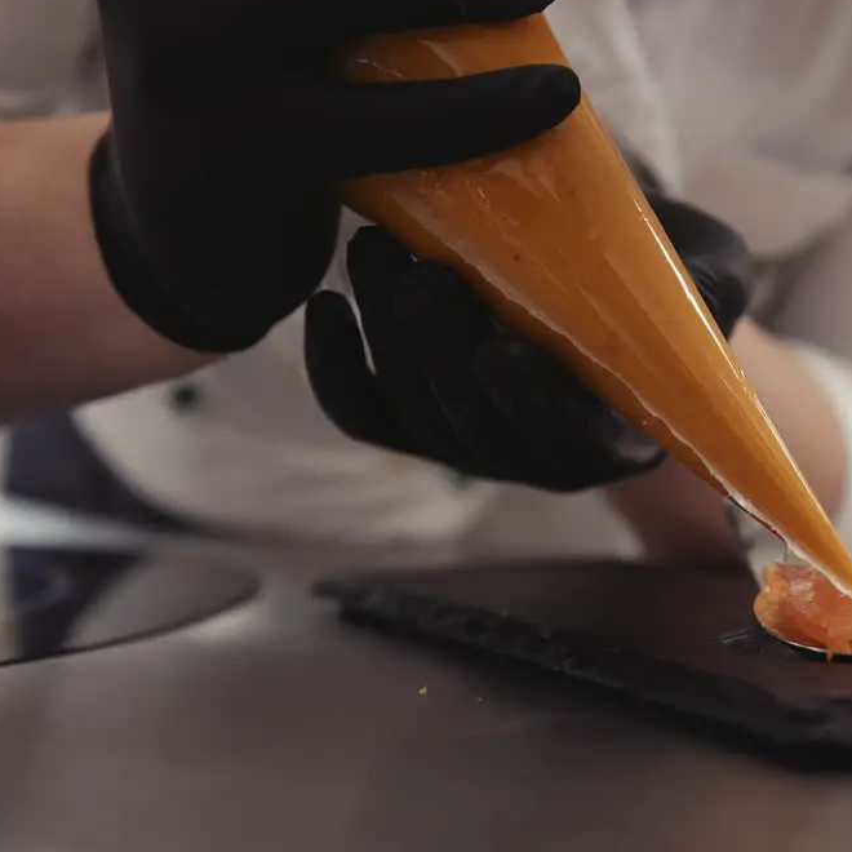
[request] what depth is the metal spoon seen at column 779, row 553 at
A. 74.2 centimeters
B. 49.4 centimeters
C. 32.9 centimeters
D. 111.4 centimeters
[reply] A.
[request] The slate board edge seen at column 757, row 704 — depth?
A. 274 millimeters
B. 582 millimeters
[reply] B.
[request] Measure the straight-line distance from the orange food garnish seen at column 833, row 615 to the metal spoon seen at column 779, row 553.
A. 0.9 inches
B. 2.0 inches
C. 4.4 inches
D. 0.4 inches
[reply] C.
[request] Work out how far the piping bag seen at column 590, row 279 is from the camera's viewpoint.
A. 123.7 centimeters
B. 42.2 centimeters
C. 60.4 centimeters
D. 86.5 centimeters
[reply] C.
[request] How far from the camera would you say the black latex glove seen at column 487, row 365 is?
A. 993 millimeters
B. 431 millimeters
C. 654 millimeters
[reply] C.
